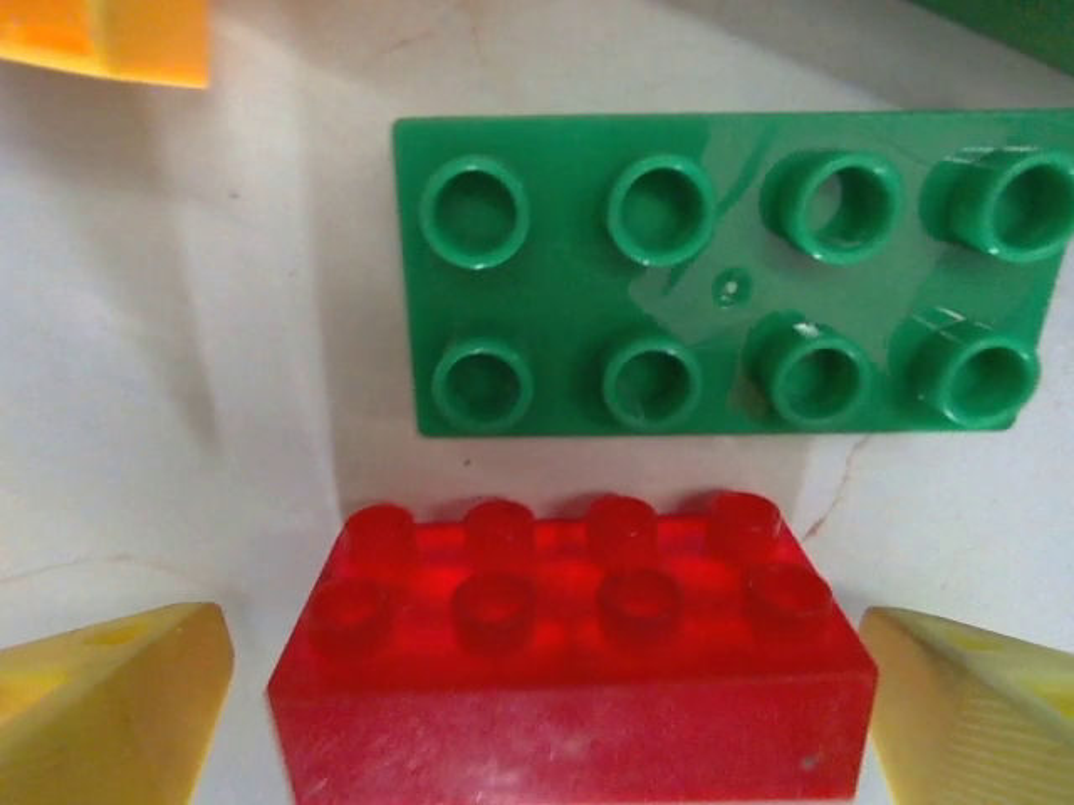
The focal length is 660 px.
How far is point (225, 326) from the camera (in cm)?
8.4
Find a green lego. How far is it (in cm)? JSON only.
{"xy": [1034, 25], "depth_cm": 6.9}
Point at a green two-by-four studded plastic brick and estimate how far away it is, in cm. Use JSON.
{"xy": [658, 272], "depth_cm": 6.1}
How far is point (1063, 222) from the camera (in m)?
0.058
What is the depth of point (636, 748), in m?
0.070
